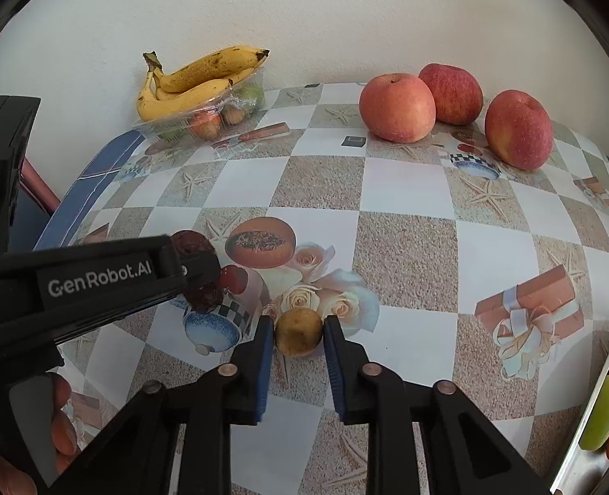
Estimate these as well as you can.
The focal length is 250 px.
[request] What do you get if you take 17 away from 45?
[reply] Taking 17 away from 45 leaves 28.
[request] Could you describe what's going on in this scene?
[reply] A black gripper reaches over a table with a checkered, printed covering, its two jaws on either side of a small round brownish object. Three reddish apples sit towards the back right, and bananas and other fruit are in a clear container at the back left. A pale wall is behind the table.
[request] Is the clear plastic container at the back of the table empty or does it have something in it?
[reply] It has fruit in it.
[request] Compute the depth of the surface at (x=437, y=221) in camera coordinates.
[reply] 148 mm
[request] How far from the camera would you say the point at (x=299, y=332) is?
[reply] 112 mm
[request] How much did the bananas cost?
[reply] I can't tell the price of the bananas from a photo.
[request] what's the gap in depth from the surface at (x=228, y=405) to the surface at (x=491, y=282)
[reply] 57 mm
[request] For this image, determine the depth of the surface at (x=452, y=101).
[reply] 187 mm
